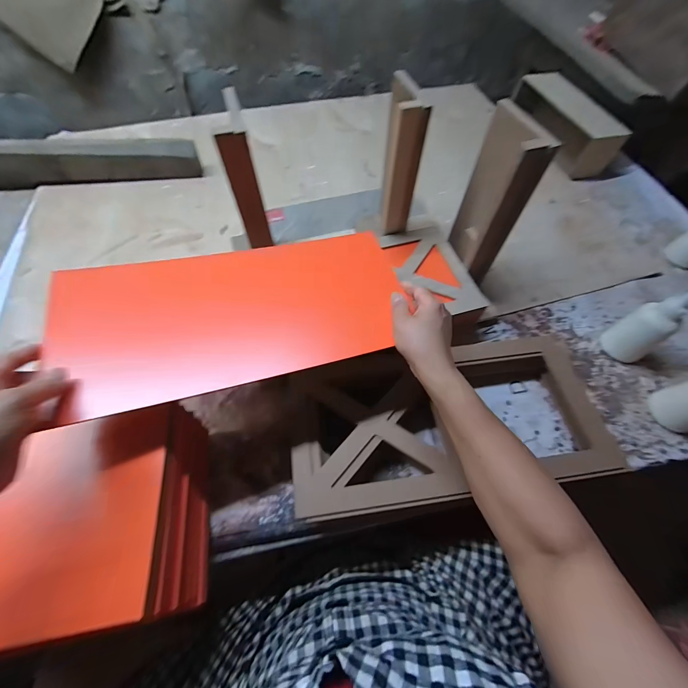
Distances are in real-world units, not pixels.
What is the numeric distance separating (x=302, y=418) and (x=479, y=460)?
0.719 feet

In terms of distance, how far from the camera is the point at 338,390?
431 millimetres

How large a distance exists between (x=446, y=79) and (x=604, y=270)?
159.8 cm

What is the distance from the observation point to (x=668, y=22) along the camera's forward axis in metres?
0.667

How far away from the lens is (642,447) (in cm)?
44.4

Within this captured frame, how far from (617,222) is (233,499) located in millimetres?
960

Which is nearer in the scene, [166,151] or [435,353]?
[435,353]

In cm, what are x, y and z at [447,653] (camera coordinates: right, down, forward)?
(6.8, 20.3, 20.2)

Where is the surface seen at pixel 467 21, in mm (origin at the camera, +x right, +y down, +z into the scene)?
(571, -1490, 1425)

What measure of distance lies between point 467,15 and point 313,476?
2045 mm

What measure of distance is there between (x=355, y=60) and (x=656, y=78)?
1.189m

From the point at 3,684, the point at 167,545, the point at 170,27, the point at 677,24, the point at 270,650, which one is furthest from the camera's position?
the point at 170,27

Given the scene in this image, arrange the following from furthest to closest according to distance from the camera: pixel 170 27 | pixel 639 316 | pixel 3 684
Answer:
1. pixel 170 27
2. pixel 3 684
3. pixel 639 316

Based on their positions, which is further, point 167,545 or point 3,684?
point 3,684

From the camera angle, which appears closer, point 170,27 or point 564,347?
point 564,347

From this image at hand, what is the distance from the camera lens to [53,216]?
673 millimetres

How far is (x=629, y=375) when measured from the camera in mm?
501

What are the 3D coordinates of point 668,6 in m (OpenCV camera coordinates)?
(0.701, -0.729, 0.666)

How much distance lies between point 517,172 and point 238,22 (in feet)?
5.158

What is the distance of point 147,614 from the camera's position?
26.0 cm

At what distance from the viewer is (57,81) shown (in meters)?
1.222

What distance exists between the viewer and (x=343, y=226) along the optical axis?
0.670m

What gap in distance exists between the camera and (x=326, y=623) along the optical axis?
294mm
